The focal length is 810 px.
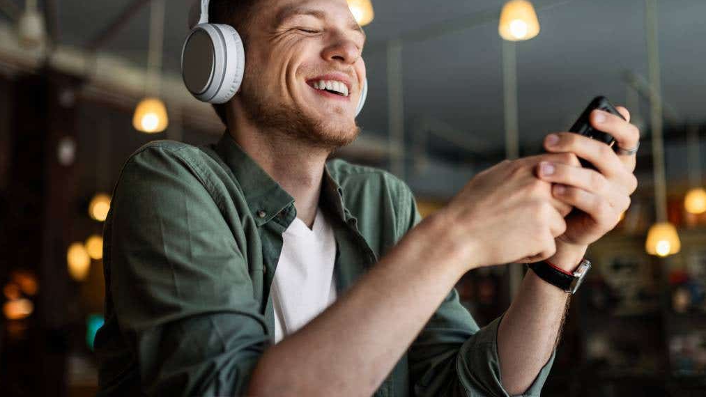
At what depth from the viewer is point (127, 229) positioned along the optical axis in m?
0.95

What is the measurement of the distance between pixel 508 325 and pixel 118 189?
0.55m

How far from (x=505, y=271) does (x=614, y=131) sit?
31.8ft

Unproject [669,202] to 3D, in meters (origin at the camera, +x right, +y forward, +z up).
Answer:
(3.83, 9.99, -0.04)

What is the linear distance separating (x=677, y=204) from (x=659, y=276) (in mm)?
974

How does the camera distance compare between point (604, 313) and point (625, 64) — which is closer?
point (625, 64)

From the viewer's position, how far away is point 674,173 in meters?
10.00

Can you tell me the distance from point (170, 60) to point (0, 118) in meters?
2.32

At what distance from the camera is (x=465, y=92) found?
8.19m

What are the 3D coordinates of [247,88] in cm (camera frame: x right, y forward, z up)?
(-17, 128, 18)

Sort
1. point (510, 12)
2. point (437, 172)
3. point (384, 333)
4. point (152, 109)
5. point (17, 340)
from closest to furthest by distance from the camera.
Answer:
point (384, 333), point (510, 12), point (152, 109), point (17, 340), point (437, 172)

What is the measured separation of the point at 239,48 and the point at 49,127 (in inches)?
225

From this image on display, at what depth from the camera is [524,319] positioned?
1092 mm

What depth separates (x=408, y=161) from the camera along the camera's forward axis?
10743mm

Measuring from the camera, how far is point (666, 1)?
579 cm

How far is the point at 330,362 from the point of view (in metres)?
0.78

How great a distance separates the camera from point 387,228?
53.9 inches

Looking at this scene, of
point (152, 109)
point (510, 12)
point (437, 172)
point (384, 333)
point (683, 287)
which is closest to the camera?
point (384, 333)

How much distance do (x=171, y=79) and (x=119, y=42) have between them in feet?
3.33

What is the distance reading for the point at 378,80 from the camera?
7.72 meters

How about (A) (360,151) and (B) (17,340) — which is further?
(A) (360,151)

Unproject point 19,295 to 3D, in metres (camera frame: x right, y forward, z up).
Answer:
(-2.71, 6.51, -0.79)

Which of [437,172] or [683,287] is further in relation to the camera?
[437,172]
